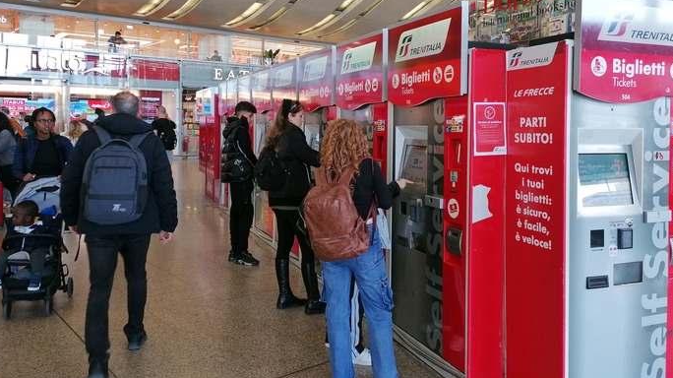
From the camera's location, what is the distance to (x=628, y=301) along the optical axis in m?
2.77

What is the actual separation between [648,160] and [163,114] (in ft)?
31.3

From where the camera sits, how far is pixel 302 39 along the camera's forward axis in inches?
1130

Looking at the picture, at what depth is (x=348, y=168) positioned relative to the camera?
2.82 metres

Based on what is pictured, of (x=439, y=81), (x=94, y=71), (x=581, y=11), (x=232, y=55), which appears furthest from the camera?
(x=232, y=55)

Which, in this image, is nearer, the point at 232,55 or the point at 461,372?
the point at 461,372

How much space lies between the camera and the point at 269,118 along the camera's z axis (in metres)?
6.60

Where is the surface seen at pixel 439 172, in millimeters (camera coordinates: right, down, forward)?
(556, -88, 3135)

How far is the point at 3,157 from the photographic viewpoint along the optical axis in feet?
25.1

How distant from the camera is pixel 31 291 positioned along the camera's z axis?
408cm

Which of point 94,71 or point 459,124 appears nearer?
point 459,124

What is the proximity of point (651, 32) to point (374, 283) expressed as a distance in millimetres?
1758

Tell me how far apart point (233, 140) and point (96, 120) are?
1920mm

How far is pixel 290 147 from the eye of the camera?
395 centimetres

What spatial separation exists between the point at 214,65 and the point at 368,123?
1906 cm

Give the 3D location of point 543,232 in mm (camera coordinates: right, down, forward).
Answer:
(963, 204, 2691)

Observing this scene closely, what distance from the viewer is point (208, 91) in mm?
11311

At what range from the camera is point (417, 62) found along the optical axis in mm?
3264

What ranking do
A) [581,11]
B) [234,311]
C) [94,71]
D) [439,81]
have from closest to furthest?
[581,11], [439,81], [234,311], [94,71]

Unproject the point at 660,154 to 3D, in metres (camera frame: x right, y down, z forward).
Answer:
(1.56, -0.17, 2.78)

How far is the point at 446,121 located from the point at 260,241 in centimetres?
417

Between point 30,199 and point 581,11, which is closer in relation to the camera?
point 581,11

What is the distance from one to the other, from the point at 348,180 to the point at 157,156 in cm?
112
